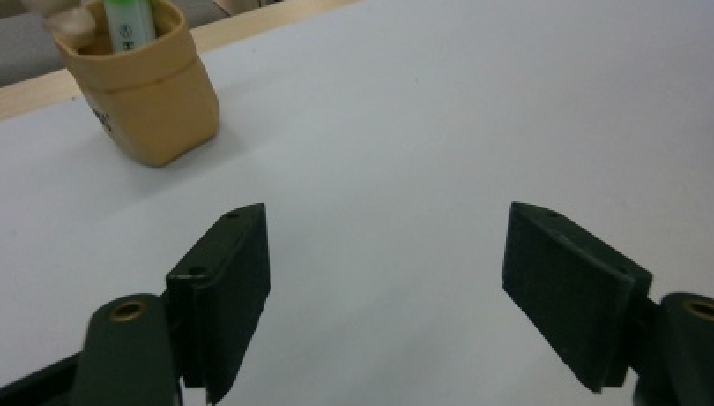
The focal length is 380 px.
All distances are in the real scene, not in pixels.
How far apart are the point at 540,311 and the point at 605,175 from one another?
196 millimetres

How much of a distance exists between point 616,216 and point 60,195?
1.089 feet

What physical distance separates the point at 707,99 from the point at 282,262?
34.1 cm

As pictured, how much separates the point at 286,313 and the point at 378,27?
293 mm

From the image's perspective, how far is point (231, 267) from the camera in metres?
0.076

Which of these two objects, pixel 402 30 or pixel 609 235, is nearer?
pixel 609 235

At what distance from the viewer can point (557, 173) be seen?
0.794 ft

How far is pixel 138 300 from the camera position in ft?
0.220

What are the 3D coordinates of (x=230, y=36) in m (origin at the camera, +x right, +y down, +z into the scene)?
(-0.133, -0.175, 0.399)

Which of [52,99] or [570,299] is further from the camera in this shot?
[52,99]

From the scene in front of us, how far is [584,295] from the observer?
0.075 metres

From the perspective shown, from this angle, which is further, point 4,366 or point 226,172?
point 226,172

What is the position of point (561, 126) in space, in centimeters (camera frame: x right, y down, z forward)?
(14.6, -5.5, 27.3)

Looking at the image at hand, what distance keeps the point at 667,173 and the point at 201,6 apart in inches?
84.43

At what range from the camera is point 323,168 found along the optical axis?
0.244 metres

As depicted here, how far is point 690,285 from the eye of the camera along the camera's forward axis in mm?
192

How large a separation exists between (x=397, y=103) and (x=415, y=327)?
17.3 cm

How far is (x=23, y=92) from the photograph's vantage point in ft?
1.113

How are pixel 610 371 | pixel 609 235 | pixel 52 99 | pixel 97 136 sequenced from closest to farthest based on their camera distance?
pixel 610 371, pixel 609 235, pixel 97 136, pixel 52 99

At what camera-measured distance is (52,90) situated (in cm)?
34.1

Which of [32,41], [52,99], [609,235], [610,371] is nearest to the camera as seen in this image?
[610,371]

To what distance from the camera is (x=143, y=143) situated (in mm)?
227

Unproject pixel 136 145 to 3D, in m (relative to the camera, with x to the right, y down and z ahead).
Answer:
(-0.132, -0.034, 0.229)
